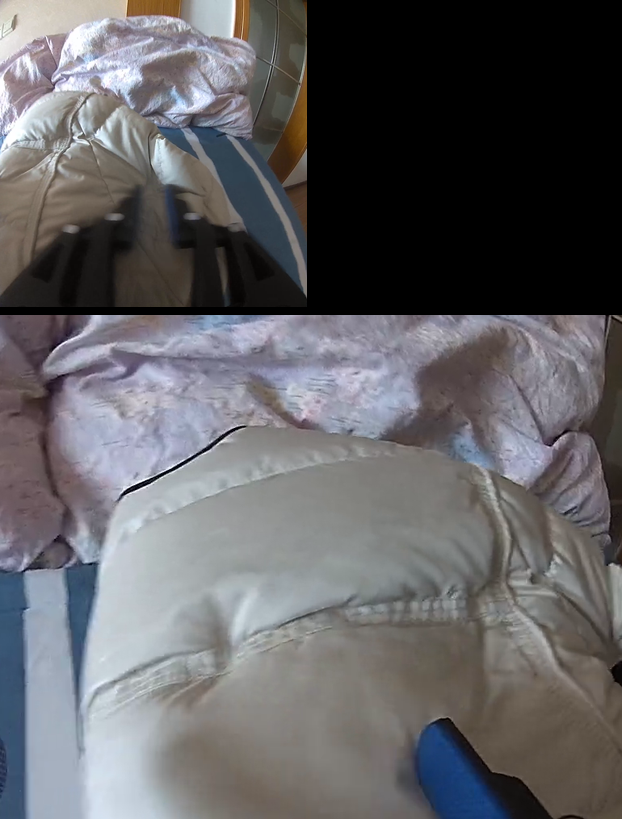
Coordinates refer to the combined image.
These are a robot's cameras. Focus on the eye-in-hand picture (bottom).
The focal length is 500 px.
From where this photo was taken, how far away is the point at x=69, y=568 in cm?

31.9 centimetres

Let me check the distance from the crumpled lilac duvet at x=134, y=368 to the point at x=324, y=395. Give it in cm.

14.2 centimetres

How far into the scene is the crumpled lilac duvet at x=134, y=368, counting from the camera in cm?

33.0 centimetres

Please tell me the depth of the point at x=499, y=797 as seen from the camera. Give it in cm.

8.3 centimetres

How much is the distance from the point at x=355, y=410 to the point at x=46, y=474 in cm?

23.5 centimetres

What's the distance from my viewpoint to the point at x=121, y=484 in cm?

32.6 centimetres

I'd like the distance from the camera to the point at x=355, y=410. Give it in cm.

36.1 centimetres

